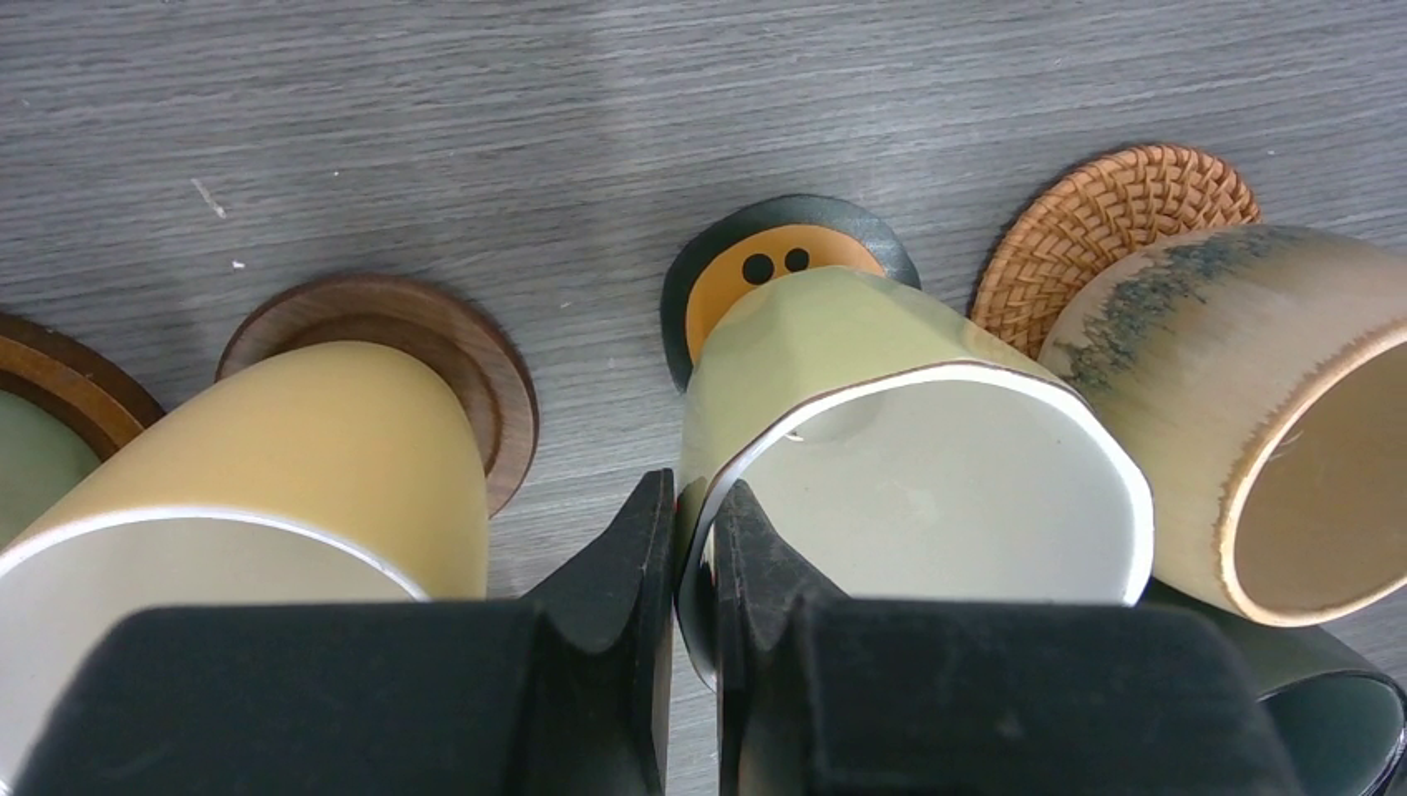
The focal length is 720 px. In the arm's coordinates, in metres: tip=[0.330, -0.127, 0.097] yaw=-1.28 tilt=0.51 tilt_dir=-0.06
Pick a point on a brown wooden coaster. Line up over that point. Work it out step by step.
Brown wooden coaster: at (55, 372)
Going straight down, the gripper lands at: (643, 358)
Error right in the image ≈ -0.155 m
Error up in the image ≈ 0.010 m
Image right, in the arm's axes = (cos(yaw), sin(yaw)) = (cos(-1.28), sin(-1.28)) = (0.287, -0.958)
Image up, in the arm's axes = (-sin(yaw), cos(yaw)) = (0.958, 0.287)
Move = error right · image right + error up · image up = -0.155 · (0.287, -0.958) + 0.010 · (0.958, 0.287) = (-0.035, 0.151) m
New position = tip + move = (0.330, -0.127) + (-0.035, 0.151) = (0.295, 0.024) m
Distance to move = √((-0.035)² + 0.151²) = 0.155 m
Lined up already (within 0.02 m)? 0.155 ≥ 0.02, so no
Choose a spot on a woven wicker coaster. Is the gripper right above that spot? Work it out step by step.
Woven wicker coaster: at (1150, 191)
Going straight down, the gripper lands at: (643, 358)
Error right in the image ≈ 0.161 m
Error up in the image ≈ 0.048 m
Image right, in the arm's axes = (cos(yaw), sin(yaw)) = (cos(-1.28), sin(-1.28)) = (0.287, -0.958)
Image up, in the arm's axes = (-sin(yaw), cos(yaw)) = (0.958, 0.287)
Move = error right · image right + error up · image up = 0.161 · (0.287, -0.958) + 0.048 · (0.958, 0.287) = (0.092, -0.140) m
New position = tip + move = (0.330, -0.127) + (0.092, -0.140) = (0.422, -0.267) m
Distance to move = √(0.092² + (-0.140)²) = 0.168 m
Lined up (within 0.02 m)? 0.168 ≥ 0.02, so no
